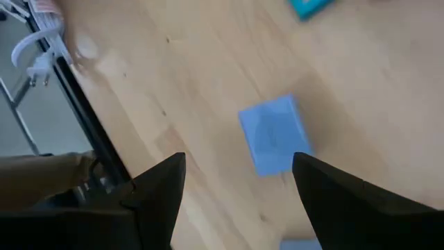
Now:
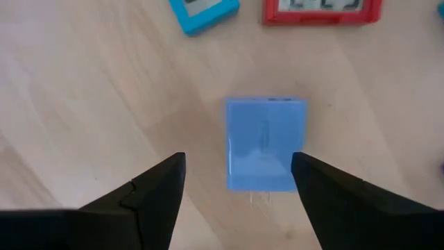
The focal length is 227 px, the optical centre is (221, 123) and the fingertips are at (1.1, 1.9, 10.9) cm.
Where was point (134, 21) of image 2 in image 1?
[260, 21]
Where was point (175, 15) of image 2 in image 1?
[292, 5]
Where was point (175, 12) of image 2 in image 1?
[291, 3]
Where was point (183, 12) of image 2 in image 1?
[298, 0]
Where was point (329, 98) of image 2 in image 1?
out of view
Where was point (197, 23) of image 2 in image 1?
[308, 8]
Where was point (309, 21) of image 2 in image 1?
out of view
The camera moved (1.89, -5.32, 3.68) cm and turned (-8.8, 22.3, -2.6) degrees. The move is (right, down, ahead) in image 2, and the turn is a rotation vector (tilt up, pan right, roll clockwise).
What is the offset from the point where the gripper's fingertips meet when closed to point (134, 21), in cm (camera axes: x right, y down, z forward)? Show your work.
Match in image 1: (260, 21)
Lens distortion: small
Without the rotation = (260, 21) rotated by (8.8, -22.3, 2.6) degrees = (176, -25)
Disparity in y = -25 - 21 = -46 px
Pixels from centre = -25 - 123 = -148 px
Depth = (focal length * move down - pixels from centre * move ahead) / disparity = (227 * (-5.32) - (-148) * 3.68) / (-46) = (-1207.64 - (-544.64)) / (-46) = -663 / (-46) = 14.4 cm
Right of the camera = (x - centre x) * depth / focal length = (134 - 221) * 14.4 / 227 = -5.5 cm
Down from the camera = (y - centre y) * depth / focal length = (21 - 123) * 14.4 / 227 = -6.5 cm
Offset = (right, down, depth) - fingertips = (-5.5, -6.5, 14.4) - (1.1, 1.9, 10.9) = (-6.6, -8.4, 3.5) cm
Between the fingers? no
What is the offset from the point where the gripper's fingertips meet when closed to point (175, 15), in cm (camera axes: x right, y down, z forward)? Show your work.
Match in image 1: (292, 5)
Lens distortion: small
Without the rotation = (292, 5) rotated by (8.8, -22.3, 2.6) degrees = (210, -35)
Disparity in y = -35 - 15 = -50 px
Pixels from centre = -35 - 123 = -158 px
Depth = (focal length * move down - pixels from centre * move ahead) / disparity = (227 * (-5.32) - (-158) * 3.68) / (-50) = (-1207.64 - (-581.44)) / (-50) = -626.2 / (-50) = 12.5 cm
Right of the camera = (x - centre x) * depth / focal length = (175 - 221) * 12.5 / 227 = -2.5 cm
Down from the camera = (y - centre y) * depth / focal length = (15 - 123) * 12.5 / 227 = -5.9 cm
Offset = (right, down, depth) - fingertips = (-2.5, -5.9, 12.5) - (1.1, 1.9, 10.9) = (-3.6, -7.8, 1.6) cm
Between the fingers? no
